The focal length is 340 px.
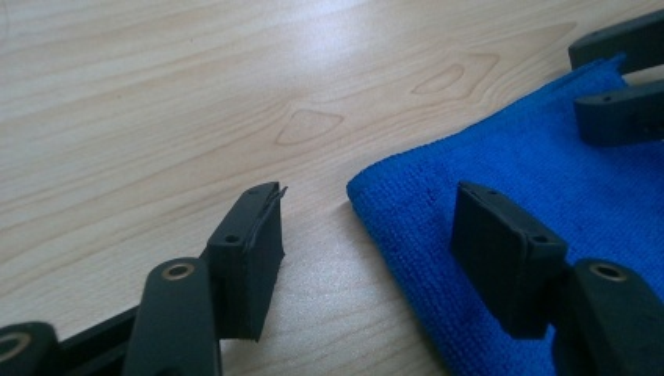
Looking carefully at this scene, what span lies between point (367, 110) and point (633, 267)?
0.353 ft

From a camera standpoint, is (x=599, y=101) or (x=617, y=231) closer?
(x=617, y=231)

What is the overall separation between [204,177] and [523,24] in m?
0.198

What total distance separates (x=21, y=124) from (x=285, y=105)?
0.097m

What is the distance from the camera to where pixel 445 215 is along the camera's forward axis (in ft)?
0.332

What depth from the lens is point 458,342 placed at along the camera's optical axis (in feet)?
0.282

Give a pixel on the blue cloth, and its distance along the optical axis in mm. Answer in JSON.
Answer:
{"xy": [548, 180], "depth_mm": 125}

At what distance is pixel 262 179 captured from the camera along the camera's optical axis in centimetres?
12.6

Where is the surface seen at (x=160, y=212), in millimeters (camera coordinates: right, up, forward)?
(-58, -8, 115)

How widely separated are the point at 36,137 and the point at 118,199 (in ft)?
0.135

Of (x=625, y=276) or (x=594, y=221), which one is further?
(x=594, y=221)

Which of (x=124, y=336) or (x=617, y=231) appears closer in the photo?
(x=124, y=336)

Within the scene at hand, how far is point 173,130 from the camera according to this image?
13.1 cm

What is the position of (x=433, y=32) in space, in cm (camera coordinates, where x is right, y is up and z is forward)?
(5.4, 8.4, 18.2)

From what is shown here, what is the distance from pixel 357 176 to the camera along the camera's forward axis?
0.100 metres

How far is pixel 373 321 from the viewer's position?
107 millimetres

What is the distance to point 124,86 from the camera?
137mm

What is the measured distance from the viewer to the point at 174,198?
11.8 centimetres
